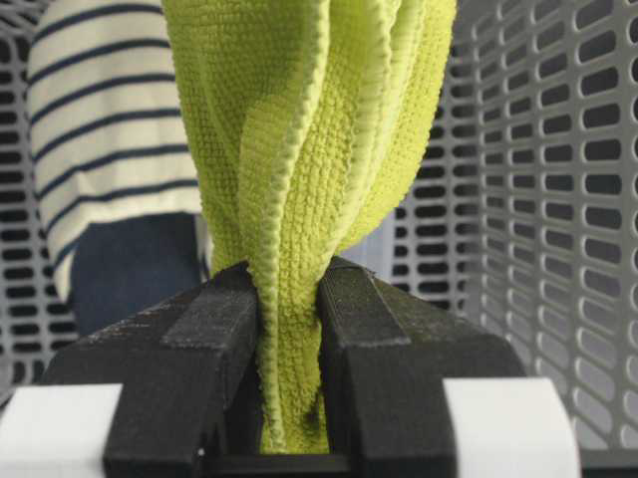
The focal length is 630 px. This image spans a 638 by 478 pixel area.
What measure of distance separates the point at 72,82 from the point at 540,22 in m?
0.232

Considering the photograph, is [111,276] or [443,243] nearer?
[111,276]

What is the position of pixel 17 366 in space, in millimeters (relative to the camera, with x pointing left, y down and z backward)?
(198, 90, -431)

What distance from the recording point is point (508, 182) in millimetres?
376

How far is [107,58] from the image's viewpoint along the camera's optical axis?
316 mm

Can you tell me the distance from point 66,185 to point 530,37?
0.245m

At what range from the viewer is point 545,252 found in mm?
337

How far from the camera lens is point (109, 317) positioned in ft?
1.076

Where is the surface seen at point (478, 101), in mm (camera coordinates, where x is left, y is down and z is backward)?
(-109, -85, -404)

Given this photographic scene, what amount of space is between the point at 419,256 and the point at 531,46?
0.564 ft

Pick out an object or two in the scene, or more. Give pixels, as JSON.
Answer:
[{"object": "small yellow-green terry cloth", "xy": [310, 149]}]

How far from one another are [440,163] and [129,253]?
22.6 centimetres

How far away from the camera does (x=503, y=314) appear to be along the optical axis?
1.298ft

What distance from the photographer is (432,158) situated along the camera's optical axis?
44.9cm

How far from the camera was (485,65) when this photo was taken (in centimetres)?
38.7

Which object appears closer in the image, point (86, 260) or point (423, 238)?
point (86, 260)

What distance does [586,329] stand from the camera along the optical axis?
29.9 centimetres
